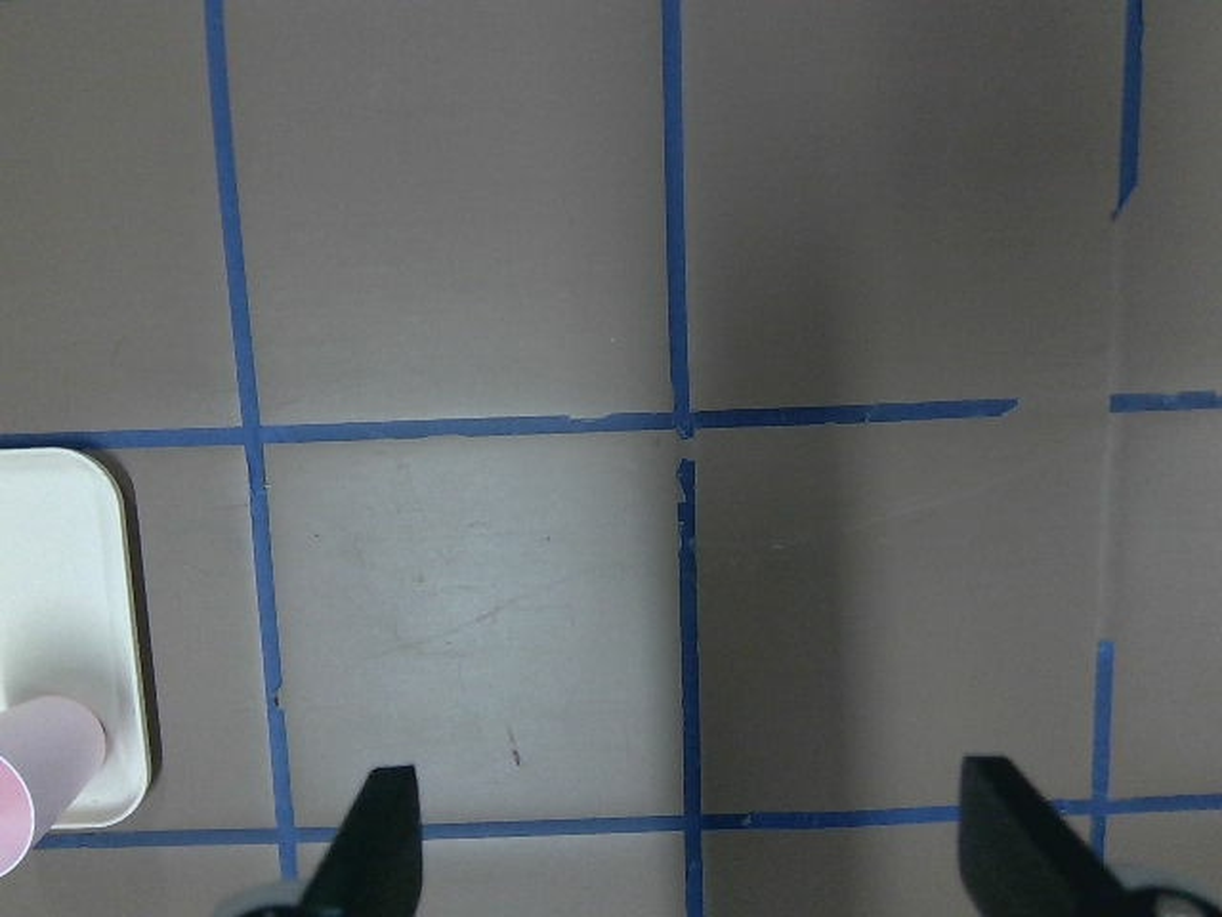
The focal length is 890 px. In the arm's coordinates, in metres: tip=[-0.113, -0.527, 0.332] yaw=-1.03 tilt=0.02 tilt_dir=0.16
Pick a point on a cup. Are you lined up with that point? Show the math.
Cup: at (52, 740)
Spot straight below the gripper: (638, 509)
Offset right in the image ≈ -0.313 m
Offset up in the image ≈ -0.109 m
Image right, in the arm's axes = (cos(yaw), sin(yaw)) = (cos(-1.03), sin(-1.03)) = (0.515, -0.857)
Image up, in the arm's axes = (-sin(yaw), cos(yaw)) = (0.857, 0.515)
Move = offset right × image right + offset up × image up = -0.313 × (0.515, -0.857) + (-0.109) × (0.857, 0.515) = (-0.255, 0.212) m
Goal = tip + move = (-0.113, -0.527) + (-0.255, 0.212) = (-0.368, -0.315) m
Distance to move = √((-0.255)² + 0.212²) = 0.332 m
Lined up (within 0.02 m)? 0.332 ≥ 0.02, so no
